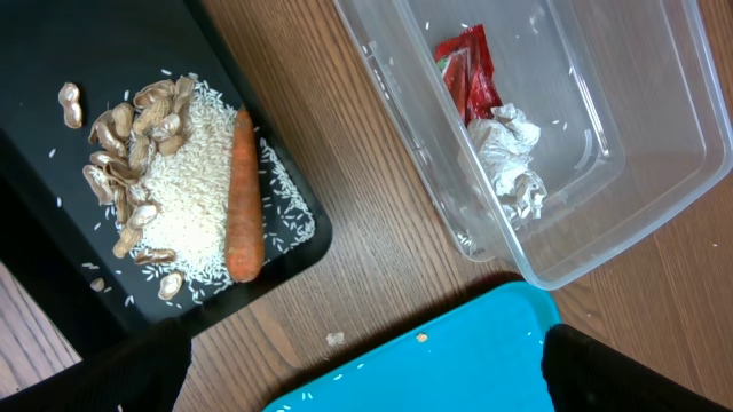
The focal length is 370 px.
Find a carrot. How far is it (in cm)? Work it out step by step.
Pixel: (245, 242)
Endpoints: (244, 109), (244, 280)
Size in pixels = 280 - 109 = 171 px
True size: about 12.5 cm
Distance from the camera = focal length * true size / size in pixels = 370 * 12.5 / 171 = 27.0 cm
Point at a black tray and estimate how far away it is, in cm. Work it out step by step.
Pixel: (100, 45)
Endpoints: (8, 223), (245, 81)
Size in pixels = sqrt((245 - 8)^2 + (223 - 81)^2) = 276 px
True size: about 18.3 cm
Distance from the camera = focal length * true size / size in pixels = 370 * 18.3 / 276 = 24.5 cm
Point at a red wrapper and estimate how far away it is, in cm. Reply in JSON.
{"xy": [464, 62], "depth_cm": 29.0}
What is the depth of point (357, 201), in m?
0.31
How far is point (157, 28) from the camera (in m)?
0.26
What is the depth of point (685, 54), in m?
0.26
